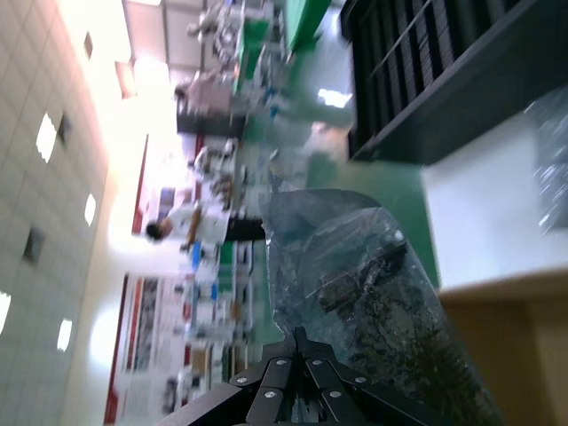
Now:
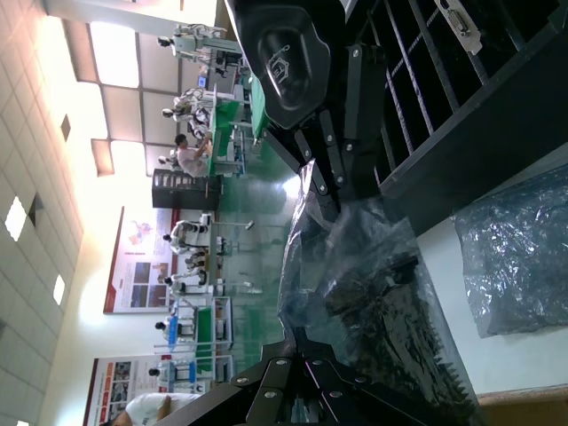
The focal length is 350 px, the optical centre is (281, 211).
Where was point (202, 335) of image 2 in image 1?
[224, 258]
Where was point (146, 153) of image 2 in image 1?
[171, 75]
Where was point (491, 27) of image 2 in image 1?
out of view
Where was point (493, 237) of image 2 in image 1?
out of view
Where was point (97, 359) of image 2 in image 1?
[127, 274]
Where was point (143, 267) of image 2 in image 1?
[168, 192]
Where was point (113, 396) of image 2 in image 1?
[142, 306]
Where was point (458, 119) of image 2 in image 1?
out of view
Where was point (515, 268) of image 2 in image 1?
out of view
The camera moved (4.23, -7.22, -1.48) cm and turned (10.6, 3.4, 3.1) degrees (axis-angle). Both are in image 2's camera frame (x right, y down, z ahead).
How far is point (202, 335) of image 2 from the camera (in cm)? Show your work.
In image 1: (224, 258)
Lens distortion: small
Without the rotation = (224, 258) rotated by (-10.6, -3.4, -3.1) degrees = (204, 331)
Shift in y = 331 − 335 = -4 px, too small to triangulate
Estimated depth ≈ 574.3 cm
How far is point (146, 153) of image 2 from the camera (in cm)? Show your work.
In image 1: (171, 75)
Lens distortion: small
Without the rotation = (171, 75) rotated by (-10.6, -3.4, -3.1) degrees = (149, 150)
Shift in x = 149 − 146 = 3 px, too small to triangulate
Estimated depth ≈ 815.8 cm
